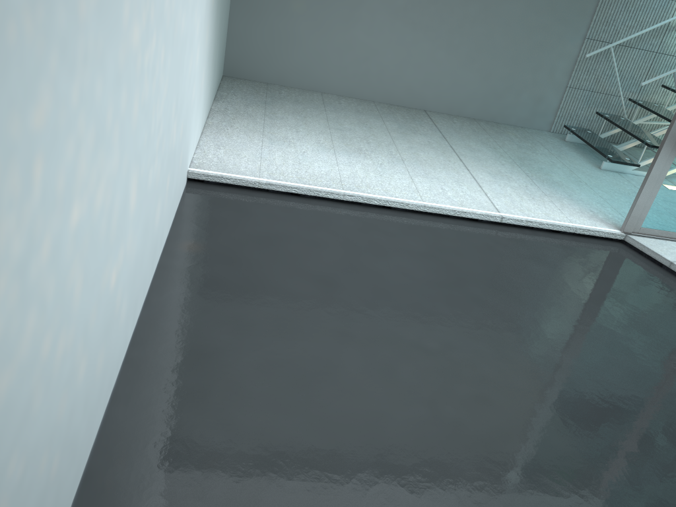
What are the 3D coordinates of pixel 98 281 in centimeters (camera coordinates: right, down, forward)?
(-54, 11, 131)

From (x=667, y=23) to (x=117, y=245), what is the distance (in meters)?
4.94

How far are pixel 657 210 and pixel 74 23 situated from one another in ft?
10.7

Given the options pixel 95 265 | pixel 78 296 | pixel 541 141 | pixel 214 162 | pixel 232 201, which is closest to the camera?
pixel 78 296

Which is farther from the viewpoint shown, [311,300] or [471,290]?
[471,290]

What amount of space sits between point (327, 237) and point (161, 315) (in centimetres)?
95

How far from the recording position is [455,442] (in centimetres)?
174

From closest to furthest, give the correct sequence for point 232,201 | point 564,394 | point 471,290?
point 564,394
point 471,290
point 232,201

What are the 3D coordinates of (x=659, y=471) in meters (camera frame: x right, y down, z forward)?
(0.99, 0.73, 1.80)

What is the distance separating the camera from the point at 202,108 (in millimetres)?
3288

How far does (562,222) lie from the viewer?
10.8ft

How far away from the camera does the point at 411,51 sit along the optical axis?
15.5 ft

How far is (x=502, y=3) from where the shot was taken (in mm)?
4601

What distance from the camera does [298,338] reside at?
2027 mm

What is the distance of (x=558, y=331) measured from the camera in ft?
7.85

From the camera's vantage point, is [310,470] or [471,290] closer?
[310,470]

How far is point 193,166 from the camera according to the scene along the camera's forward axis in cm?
299

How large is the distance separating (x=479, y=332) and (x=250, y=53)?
10.5 ft

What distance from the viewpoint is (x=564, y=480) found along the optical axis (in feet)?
5.55

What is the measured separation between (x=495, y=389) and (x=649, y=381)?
2.23 ft

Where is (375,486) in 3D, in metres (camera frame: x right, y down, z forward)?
(0.10, 0.67, 1.55)

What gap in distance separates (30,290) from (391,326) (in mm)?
1499

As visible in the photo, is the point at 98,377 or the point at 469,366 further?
the point at 469,366
